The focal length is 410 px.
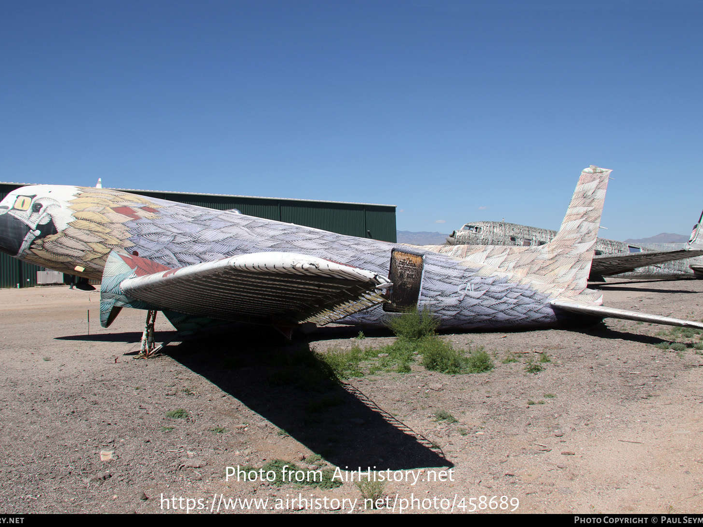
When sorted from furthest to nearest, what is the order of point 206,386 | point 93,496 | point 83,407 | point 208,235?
point 208,235
point 206,386
point 83,407
point 93,496

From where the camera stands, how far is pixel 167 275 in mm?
3852

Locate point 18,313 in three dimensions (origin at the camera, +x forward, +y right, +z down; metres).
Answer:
(13.90, -11.58, 1.74)

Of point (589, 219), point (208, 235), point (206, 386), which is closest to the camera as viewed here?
point (206, 386)

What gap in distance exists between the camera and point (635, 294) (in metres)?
19.2

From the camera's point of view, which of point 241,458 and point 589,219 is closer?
point 241,458

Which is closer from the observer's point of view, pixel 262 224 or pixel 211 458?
pixel 211 458

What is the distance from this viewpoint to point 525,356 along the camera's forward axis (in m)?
7.70

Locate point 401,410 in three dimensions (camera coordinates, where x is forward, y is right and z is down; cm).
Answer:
(512, 62, 184)

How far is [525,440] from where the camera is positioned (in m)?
4.26

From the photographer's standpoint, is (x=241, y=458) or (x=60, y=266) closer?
(x=241, y=458)

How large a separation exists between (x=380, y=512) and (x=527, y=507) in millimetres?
1080

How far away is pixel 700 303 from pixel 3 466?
19.0 metres

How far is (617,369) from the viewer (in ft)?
22.4

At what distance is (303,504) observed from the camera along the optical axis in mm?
3095

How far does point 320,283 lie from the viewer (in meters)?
3.35

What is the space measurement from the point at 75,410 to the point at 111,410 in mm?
397

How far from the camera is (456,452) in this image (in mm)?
3990

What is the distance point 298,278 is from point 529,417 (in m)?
3.52

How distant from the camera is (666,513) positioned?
114 inches

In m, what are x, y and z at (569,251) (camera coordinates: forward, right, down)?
(10.57, 5.52, -0.30)

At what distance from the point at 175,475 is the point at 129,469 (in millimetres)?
432

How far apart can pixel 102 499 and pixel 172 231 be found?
6373 mm
